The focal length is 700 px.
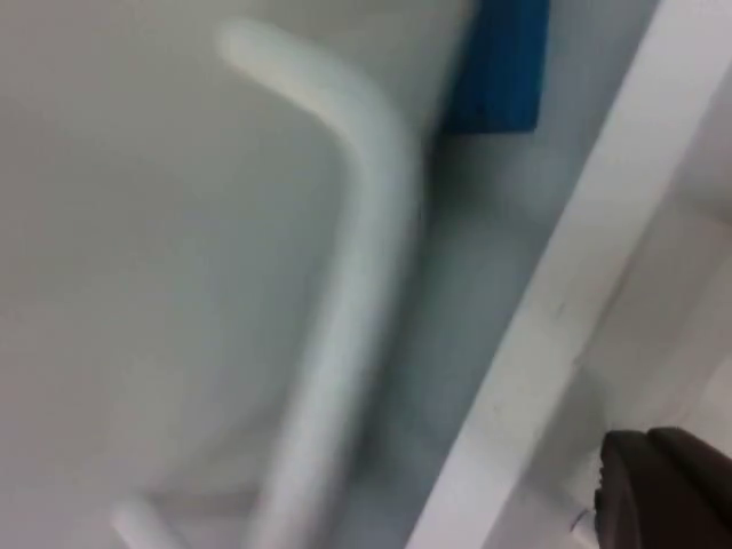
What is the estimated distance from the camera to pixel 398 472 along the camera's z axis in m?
0.206

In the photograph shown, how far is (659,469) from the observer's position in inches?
3.96

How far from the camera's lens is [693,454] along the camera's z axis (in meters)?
0.106

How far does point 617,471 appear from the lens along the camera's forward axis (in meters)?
0.109

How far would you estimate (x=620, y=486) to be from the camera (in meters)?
0.106

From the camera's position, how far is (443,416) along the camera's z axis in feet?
0.639

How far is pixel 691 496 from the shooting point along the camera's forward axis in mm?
93
